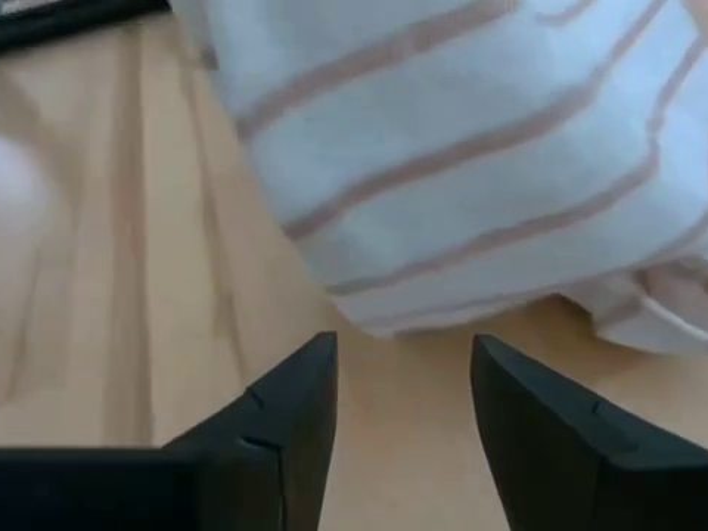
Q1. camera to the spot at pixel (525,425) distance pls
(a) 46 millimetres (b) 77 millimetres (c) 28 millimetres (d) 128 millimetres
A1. b

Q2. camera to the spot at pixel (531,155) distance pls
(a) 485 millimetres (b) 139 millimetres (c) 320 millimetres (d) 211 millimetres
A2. b

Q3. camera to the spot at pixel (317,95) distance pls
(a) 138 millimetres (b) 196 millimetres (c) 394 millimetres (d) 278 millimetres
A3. a

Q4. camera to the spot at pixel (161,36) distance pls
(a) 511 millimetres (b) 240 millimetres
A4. a

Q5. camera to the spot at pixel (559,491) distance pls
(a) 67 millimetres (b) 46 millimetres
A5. a

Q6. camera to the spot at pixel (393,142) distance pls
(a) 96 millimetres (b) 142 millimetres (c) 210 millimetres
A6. b

